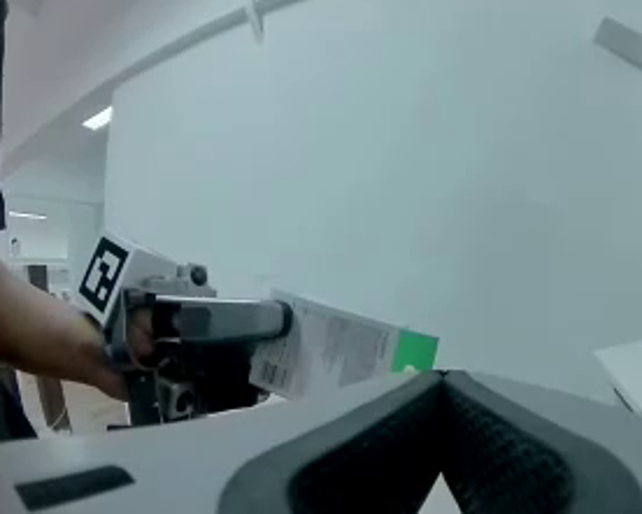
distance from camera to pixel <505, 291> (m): 0.903
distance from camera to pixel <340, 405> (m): 0.096
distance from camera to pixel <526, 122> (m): 0.861
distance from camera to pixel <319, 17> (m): 1.230
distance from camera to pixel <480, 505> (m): 0.084
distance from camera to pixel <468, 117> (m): 0.950
